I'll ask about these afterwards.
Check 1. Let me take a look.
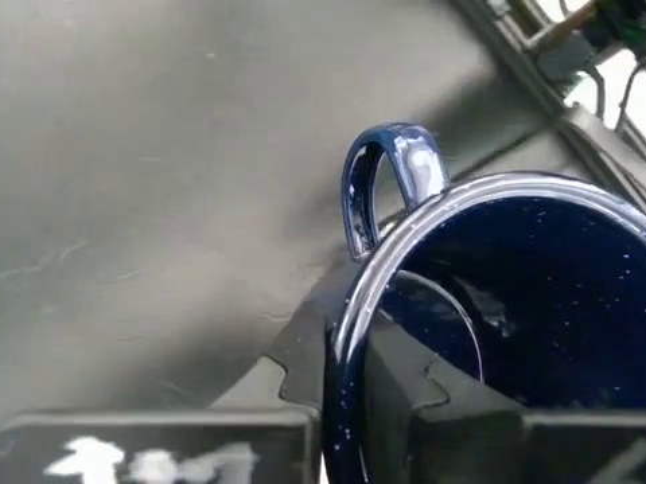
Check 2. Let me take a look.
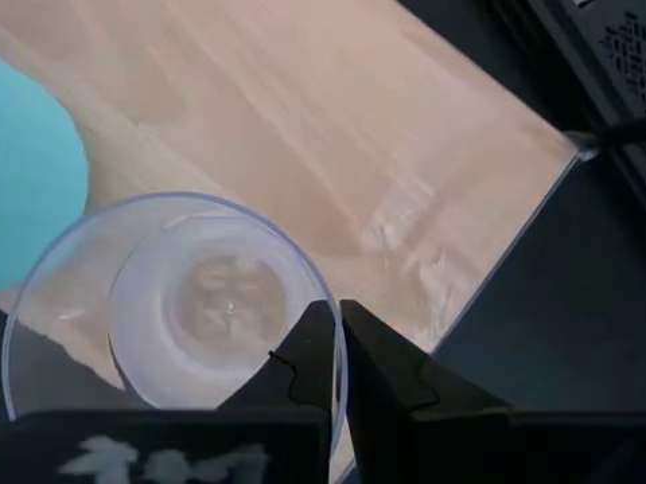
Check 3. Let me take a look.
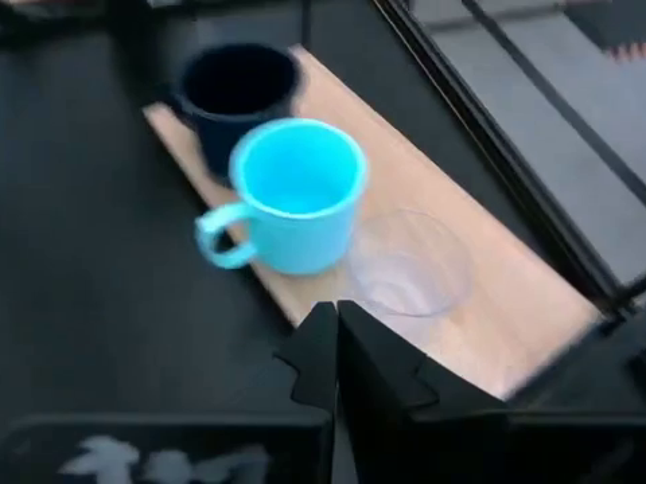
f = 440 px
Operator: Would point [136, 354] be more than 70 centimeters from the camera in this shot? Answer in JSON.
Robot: {"estimate": false}
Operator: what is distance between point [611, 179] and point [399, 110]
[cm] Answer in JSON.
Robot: {"estimate_cm": 141.2}
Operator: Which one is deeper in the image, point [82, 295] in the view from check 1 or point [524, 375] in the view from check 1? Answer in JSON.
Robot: {"estimate": "point [82, 295] in the view from check 1"}
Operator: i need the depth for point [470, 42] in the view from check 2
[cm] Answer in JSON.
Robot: {"estimate_cm": 23.4}
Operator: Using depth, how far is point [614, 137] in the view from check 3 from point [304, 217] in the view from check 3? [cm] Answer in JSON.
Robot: {"estimate_cm": 185.6}
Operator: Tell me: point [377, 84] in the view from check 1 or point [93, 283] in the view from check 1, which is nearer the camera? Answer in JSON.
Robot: {"estimate": "point [93, 283] in the view from check 1"}
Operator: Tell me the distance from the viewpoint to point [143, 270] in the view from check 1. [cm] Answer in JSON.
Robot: {"estimate_cm": 26.4}
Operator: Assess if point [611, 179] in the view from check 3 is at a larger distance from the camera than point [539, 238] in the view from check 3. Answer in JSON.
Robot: {"estimate": true}
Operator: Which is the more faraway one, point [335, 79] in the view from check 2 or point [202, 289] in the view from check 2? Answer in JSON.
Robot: {"estimate": "point [335, 79] in the view from check 2"}
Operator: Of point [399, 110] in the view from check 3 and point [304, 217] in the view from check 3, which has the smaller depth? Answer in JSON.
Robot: {"estimate": "point [304, 217] in the view from check 3"}
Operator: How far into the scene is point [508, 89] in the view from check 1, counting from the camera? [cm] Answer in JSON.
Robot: {"estimate_cm": 42.5}
